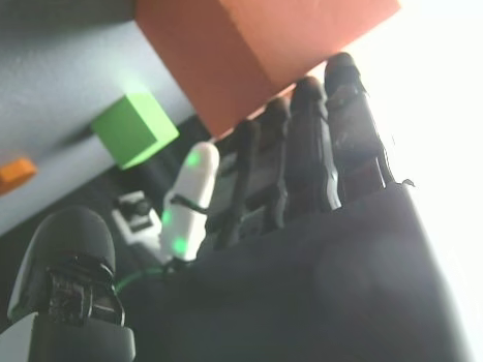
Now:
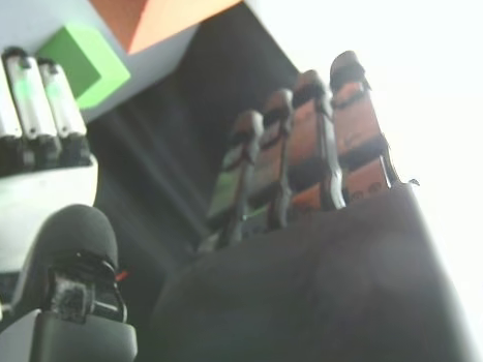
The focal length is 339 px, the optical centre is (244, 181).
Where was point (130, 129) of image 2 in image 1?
[159, 165]
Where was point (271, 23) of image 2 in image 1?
hidden
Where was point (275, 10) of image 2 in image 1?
hidden
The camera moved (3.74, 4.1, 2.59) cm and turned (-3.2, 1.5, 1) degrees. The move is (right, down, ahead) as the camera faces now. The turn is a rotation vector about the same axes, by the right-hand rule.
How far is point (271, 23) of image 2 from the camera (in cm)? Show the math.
Match in image 1: hidden, so can't triangulate
Depth ≈ 63.0 cm
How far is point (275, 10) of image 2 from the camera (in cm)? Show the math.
Match in image 1: hidden, so can't triangulate
Depth ≈ 61.2 cm
